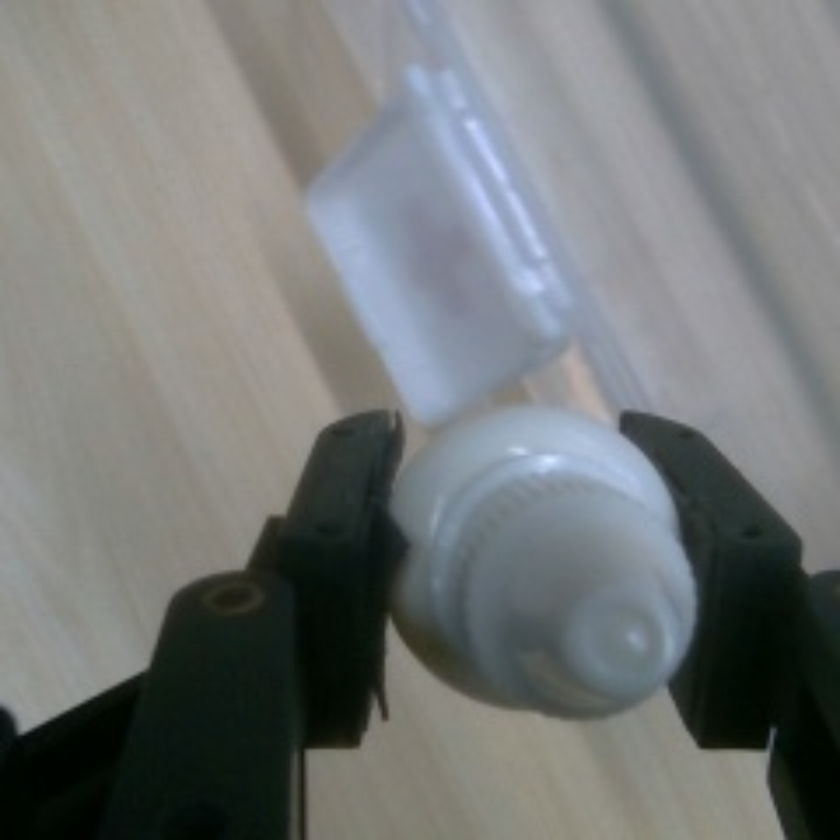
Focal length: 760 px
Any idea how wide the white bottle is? Approx. 1.1 inches.
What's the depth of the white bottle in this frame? Approx. 2.8 inches.
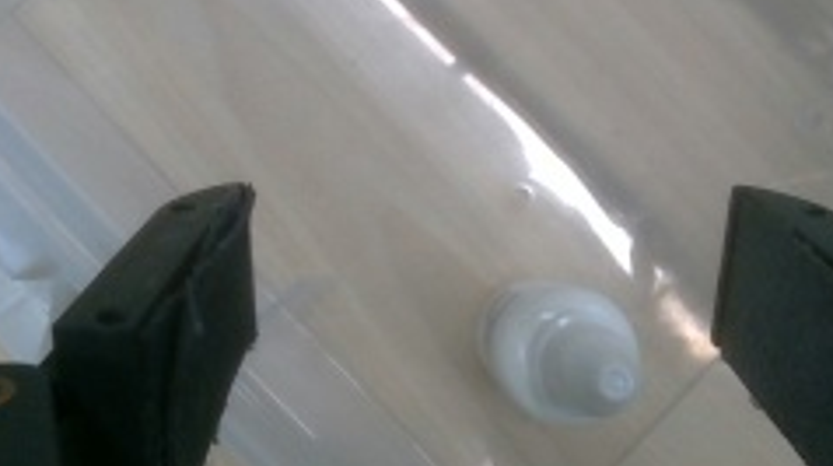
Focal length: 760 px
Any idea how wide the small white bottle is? Approx. 1.8 inches.
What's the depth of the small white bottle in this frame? Approx. 8.4 inches.
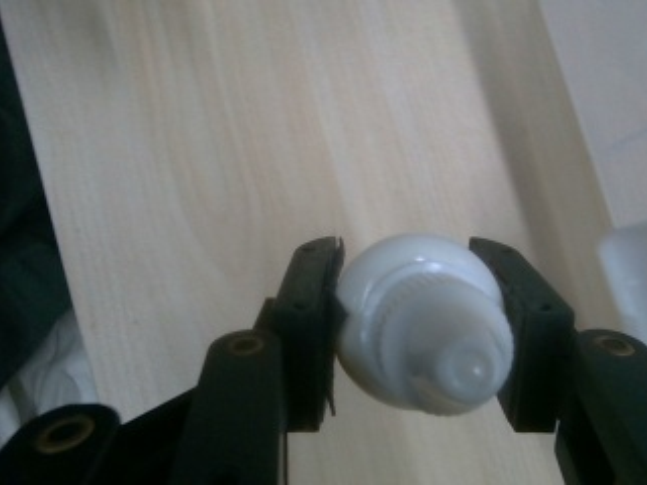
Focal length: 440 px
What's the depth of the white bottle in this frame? Approx. 2.7 inches.
